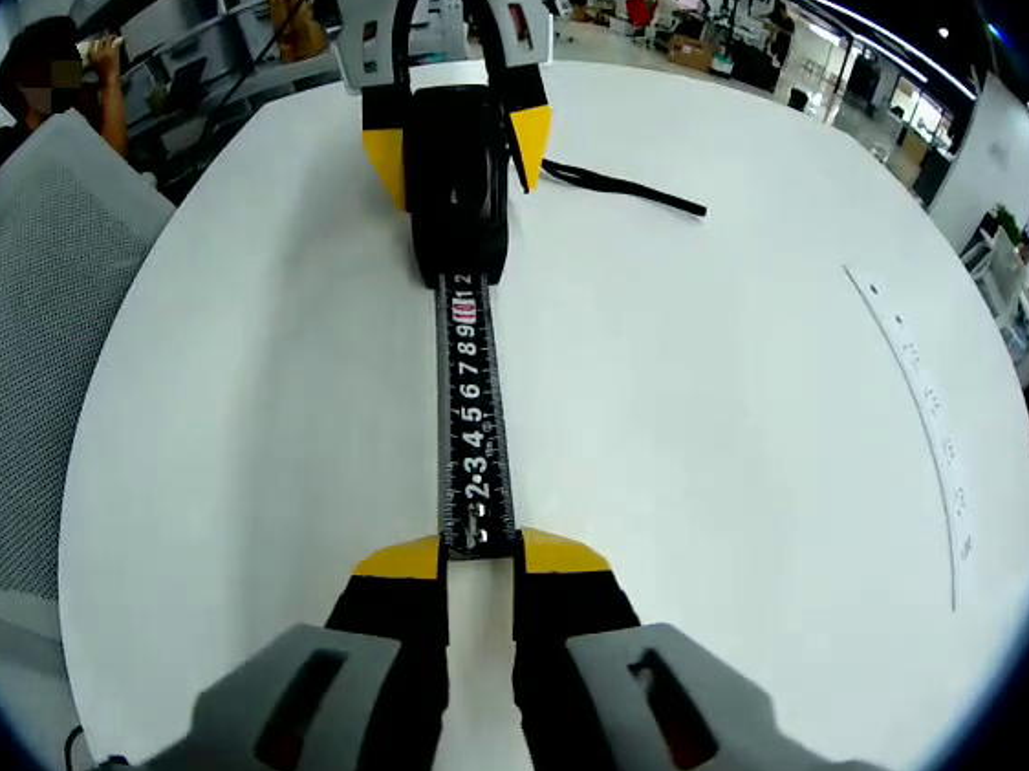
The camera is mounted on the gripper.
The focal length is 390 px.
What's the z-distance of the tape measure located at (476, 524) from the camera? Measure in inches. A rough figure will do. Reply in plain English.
From the lens, the tape measure located at (476, 524) is about 5 in away.
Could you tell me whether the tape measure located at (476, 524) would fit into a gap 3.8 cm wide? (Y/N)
Y
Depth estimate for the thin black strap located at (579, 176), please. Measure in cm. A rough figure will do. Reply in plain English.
In this image, the depth of the thin black strap located at (579, 176) is roughly 24 cm.
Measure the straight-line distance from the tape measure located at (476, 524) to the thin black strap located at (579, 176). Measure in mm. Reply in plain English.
distance from the tape measure located at (476, 524) to the thin black strap located at (579, 176) is roughly 222 mm
